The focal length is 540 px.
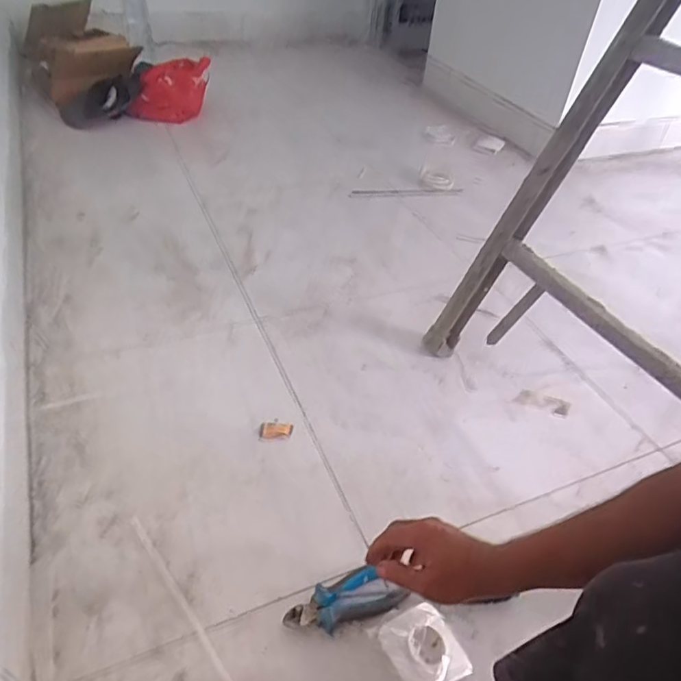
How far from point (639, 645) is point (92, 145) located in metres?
1.80

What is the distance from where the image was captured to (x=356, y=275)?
1.18 metres

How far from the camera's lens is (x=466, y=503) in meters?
0.75

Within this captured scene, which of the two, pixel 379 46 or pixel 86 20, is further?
pixel 379 46

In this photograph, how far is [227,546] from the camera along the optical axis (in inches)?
27.24

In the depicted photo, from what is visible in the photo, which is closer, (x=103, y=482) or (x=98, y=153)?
(x=103, y=482)

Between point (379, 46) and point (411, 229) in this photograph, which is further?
point (379, 46)

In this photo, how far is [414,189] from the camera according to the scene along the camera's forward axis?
4.841ft

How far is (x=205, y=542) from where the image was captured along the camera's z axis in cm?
69.1

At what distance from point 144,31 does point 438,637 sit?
2346 millimetres

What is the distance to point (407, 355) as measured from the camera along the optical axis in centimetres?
96.6

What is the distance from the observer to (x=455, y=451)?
0.83 meters

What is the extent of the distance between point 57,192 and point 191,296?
1.892ft

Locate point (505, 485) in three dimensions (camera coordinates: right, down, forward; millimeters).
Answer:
(244, 214, 795)

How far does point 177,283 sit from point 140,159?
748 millimetres

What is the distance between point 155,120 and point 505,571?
1.72 m

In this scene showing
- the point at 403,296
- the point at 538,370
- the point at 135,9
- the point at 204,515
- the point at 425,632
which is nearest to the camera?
the point at 425,632

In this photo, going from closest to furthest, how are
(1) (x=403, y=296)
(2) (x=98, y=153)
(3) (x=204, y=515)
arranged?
(3) (x=204, y=515) < (1) (x=403, y=296) < (2) (x=98, y=153)

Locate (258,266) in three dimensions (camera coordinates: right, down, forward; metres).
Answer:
(-0.181, -0.163, 1.190)

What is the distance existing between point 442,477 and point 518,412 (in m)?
0.21

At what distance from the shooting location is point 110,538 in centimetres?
68.5

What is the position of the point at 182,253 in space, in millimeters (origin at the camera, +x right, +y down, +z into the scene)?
(-340, -188, 1156)

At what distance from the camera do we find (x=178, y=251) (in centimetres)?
115.8
